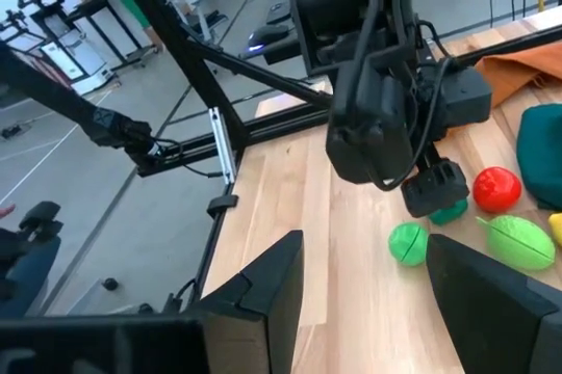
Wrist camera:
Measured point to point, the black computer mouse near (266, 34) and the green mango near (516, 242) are 853 mm apart.
